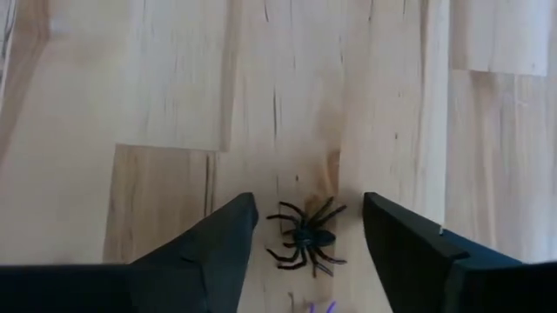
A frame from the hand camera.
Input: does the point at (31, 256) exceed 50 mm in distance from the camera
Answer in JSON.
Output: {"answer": true}
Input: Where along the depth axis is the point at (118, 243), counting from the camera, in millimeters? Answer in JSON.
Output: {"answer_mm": 104}
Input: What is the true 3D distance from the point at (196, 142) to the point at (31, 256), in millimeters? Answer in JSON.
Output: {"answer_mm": 72}
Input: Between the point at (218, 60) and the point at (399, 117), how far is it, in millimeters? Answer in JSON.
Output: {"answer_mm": 75}
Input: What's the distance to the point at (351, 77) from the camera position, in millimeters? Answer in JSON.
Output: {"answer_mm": 113}
